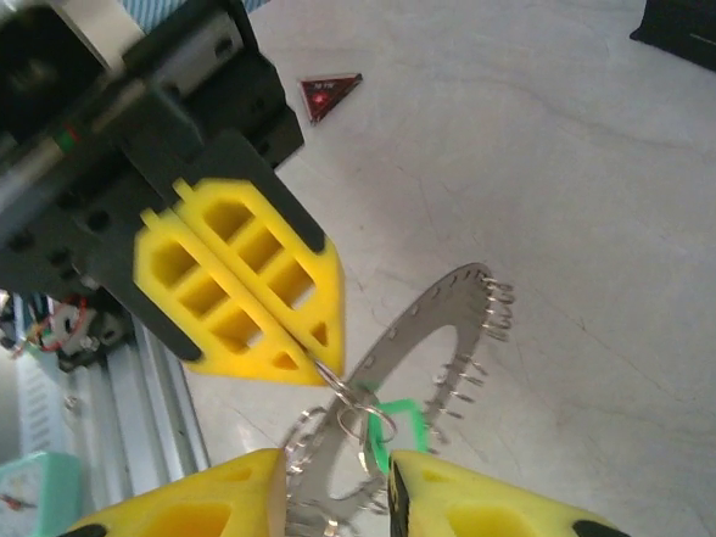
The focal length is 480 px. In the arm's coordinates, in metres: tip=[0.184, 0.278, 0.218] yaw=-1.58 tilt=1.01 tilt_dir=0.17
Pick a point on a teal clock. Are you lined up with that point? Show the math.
Teal clock: pixel (31, 493)
Where the gripper would land, going straight down: (437, 535)
Offset right in the picture ~ -0.268 m
Offset up in the picture ~ 0.030 m
Picture right, in the arm's axes = (cos(yaw), sin(yaw)) = (cos(-1.58), sin(-1.58)) = (-0.009, -1.000)
Picture up, in the arm's axes = (-sin(yaw), cos(yaw)) = (1.000, -0.009)
Move = offset right * picture right + offset up * picture up = -0.268 * (-0.009, -1.000) + 0.030 * (1.000, -0.009) = (0.032, 0.268) m
Target = tip + move = (0.184, 0.278) + (0.032, 0.268) = (0.216, 0.546) m
Distance to move = sqrt(0.032**2 + 0.268**2) = 0.270 m
Lined up (within 0.02 m)? 0.270 >= 0.02, so no
